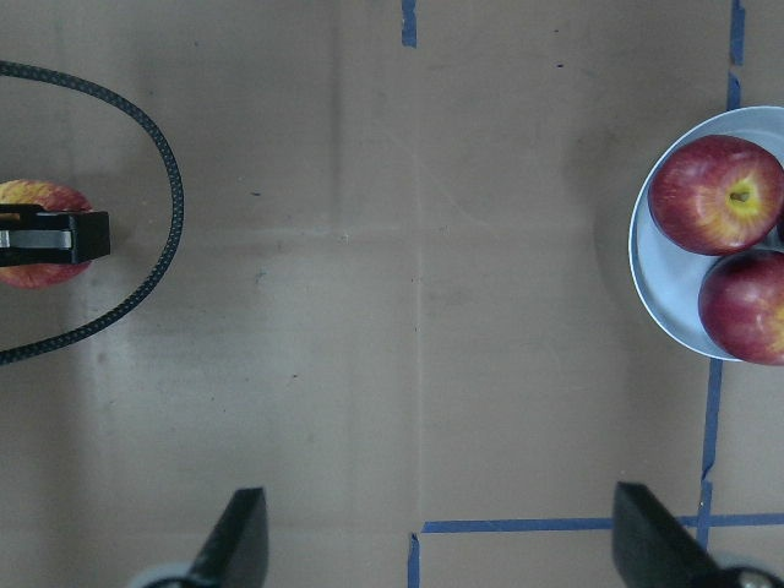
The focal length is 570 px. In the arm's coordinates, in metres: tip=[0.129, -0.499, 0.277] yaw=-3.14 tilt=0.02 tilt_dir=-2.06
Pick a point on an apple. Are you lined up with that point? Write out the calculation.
Apple: at (717, 190)
Where the gripper would land: (409, 340)
Offset right in the picture ≈ 0.191 m
Offset up in the picture ≈ 0.103 m
Picture right, in the arm's axes = (cos(yaw), sin(yaw)) = (cos(-3.14), sin(-3.14)) = (-1.000, -0.002)
Picture up, in the arm's axes = (-sin(yaw), cos(yaw)) = (0.002, -1.000)
Move = offset right × picture right + offset up × picture up = 0.191 × (-1.000, -0.002) + 0.103 × (0.002, -1.000) = (-0.191, -0.103) m
Goal = tip + move = (0.129, -0.499) + (-0.191, -0.103) = (-0.062, -0.602) m
Distance to move = √((-0.191)² + (-0.103)²) = 0.217 m
Lined up (within 0.02 m)? 0.217 ≥ 0.02, so no
